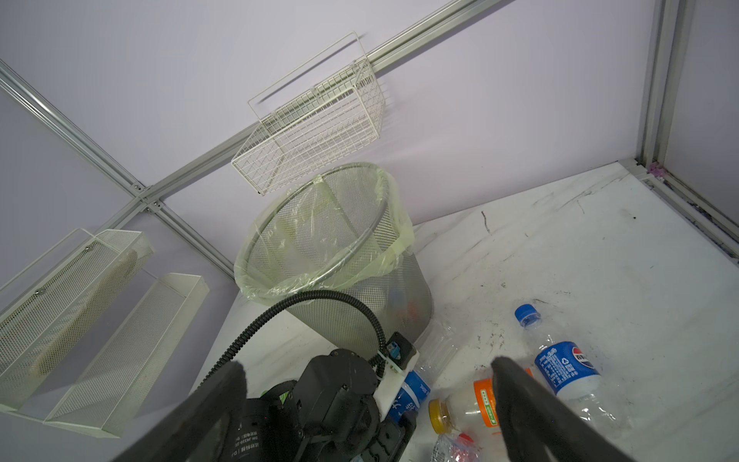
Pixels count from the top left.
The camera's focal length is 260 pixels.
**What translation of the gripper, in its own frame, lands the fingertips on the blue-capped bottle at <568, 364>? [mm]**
right by 252 mm, then down by 201 mm, then forward by 147 mm

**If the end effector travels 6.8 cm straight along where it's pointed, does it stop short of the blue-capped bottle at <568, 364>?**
yes

